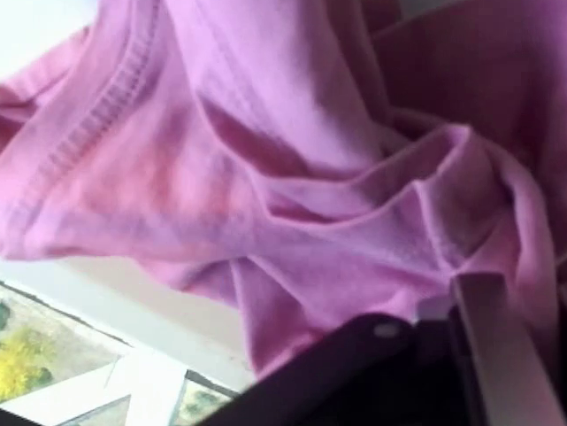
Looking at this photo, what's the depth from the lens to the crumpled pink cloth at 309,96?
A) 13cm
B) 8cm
A)
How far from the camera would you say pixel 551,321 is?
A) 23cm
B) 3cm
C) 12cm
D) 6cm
C)
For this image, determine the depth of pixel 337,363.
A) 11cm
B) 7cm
A)
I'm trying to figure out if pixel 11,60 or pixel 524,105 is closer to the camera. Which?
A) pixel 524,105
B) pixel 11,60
A)
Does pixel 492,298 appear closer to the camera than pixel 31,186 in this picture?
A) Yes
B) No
A)
